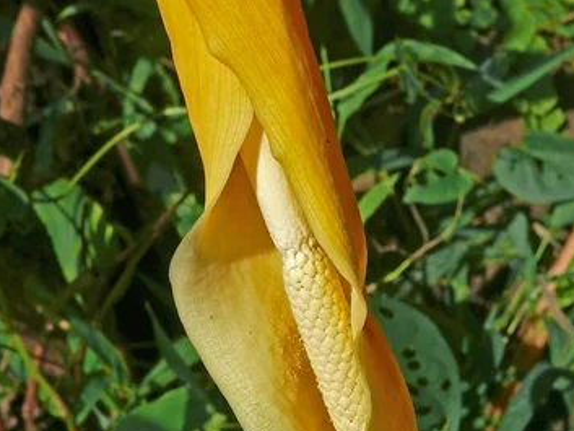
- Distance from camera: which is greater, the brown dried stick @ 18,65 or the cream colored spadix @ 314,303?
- the brown dried stick
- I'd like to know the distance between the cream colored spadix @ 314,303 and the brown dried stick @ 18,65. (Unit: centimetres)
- 24.3 centimetres
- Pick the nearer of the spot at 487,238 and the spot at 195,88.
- the spot at 195,88
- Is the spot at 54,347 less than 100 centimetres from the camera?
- yes
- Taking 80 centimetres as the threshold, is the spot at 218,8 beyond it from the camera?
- no
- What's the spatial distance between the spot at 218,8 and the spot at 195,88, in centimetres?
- 3.0 centimetres
